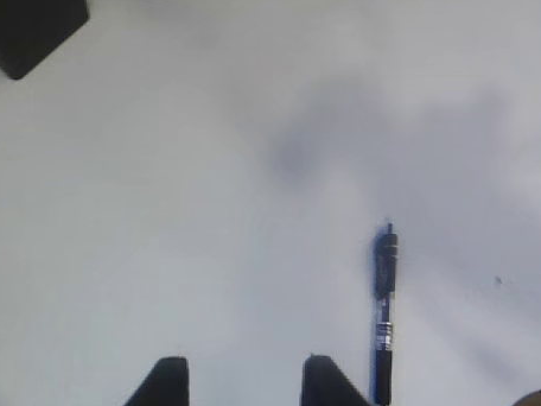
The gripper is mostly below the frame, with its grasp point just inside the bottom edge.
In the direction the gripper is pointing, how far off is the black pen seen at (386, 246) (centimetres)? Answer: roughly 30.1 centimetres
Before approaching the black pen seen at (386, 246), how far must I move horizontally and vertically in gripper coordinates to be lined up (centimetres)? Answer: right: 10.7 centimetres; down: 8.3 centimetres
